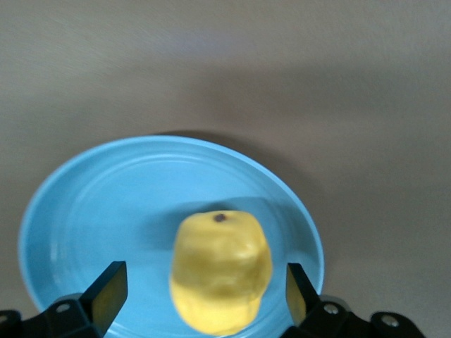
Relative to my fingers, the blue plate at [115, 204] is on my left.
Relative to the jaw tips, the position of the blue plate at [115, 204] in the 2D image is higher.
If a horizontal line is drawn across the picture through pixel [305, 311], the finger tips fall above it.
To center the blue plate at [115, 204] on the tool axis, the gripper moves 6.2 cm to the left and 3.5 cm up.
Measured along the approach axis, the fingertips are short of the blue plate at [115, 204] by 1.9 cm.
